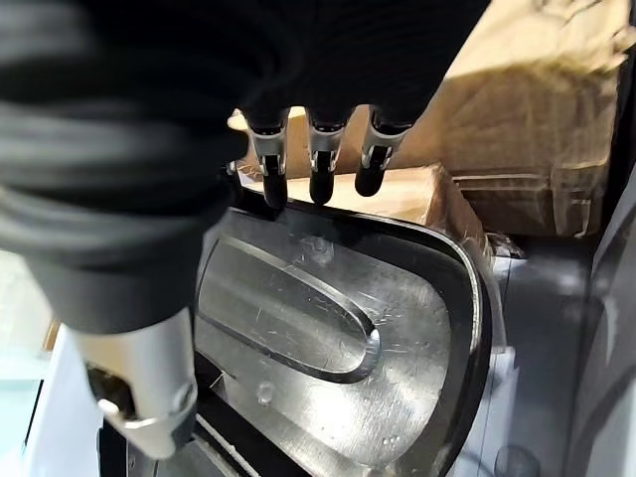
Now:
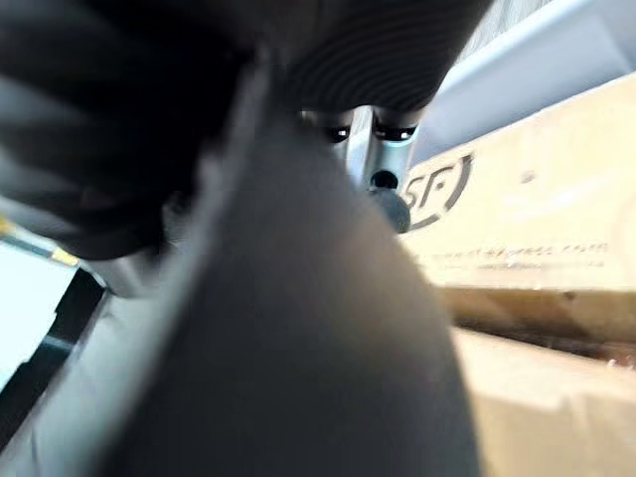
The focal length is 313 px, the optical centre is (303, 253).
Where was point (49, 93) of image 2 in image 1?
moved
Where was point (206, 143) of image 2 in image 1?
moved
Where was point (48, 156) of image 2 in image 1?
moved
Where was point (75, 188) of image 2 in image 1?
moved
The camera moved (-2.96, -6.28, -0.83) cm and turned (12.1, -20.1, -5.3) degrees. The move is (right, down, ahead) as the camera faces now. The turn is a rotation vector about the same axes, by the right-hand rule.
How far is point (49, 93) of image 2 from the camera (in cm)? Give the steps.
Same point in image 1: it moved, so can't triangulate
Estimated depth ≈ 4.3 cm
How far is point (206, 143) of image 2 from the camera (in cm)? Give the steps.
Same point in image 1: it moved, so can't triangulate
Estimated depth ≈ 5.4 cm
